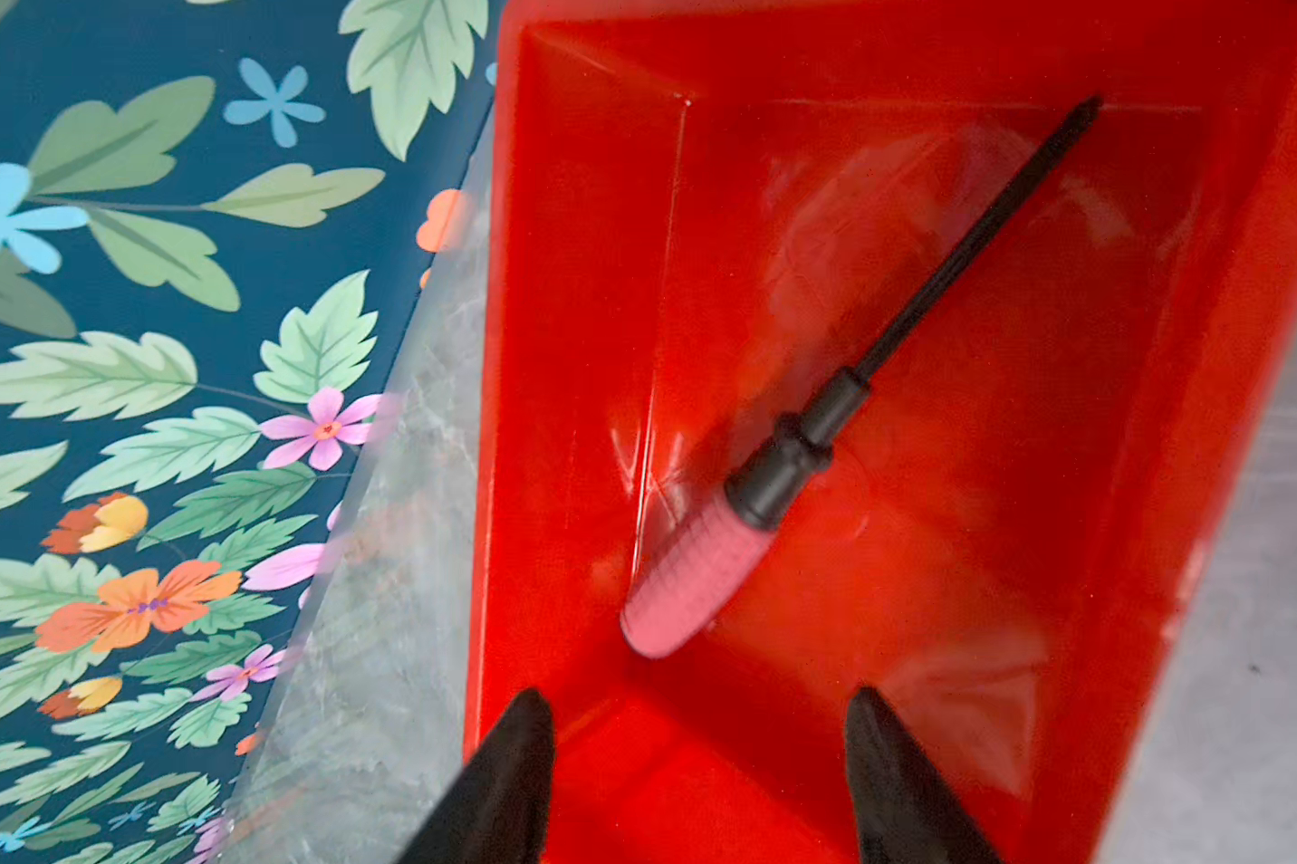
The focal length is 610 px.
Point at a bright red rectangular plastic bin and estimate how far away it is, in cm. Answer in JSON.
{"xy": [1023, 521], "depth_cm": 12.9}
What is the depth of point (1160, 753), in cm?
12.2
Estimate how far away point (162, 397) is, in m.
0.254
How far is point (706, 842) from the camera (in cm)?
15.5
